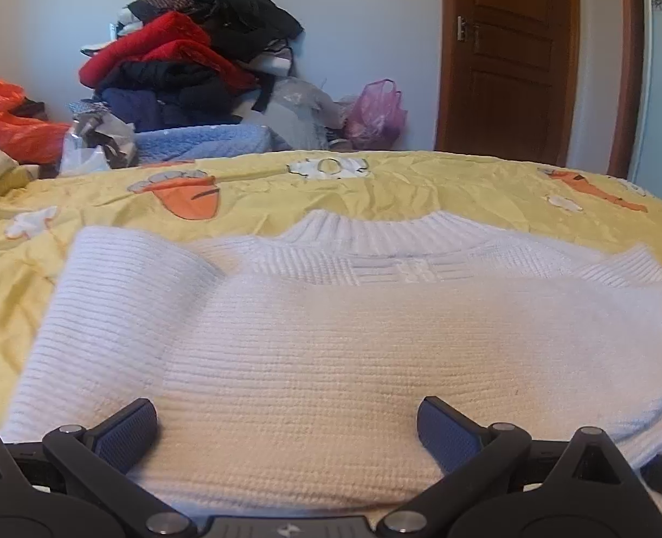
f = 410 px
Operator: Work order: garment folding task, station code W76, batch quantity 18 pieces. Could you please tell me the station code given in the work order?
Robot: W76
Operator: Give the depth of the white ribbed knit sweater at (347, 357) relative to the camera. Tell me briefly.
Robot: Around 0.17 metres.
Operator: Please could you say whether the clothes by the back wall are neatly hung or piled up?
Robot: Piled up in a heap
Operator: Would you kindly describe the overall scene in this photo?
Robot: A white ribbed knit garment lies on a yellow cover with cartoon-like prints, with the dark gripper's jaws at the bottom edge of the view. Behind it, a pile of clothes and bags in red, black, blue and other colours is heaped against a pale wall. A brown door stands on the right side of the background.
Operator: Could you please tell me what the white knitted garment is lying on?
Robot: A yellow patterned bed cover
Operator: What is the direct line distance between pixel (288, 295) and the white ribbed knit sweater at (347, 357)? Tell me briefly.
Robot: 0.06 metres
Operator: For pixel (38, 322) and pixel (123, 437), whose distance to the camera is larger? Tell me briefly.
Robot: Pixel (38, 322) is the farther one.
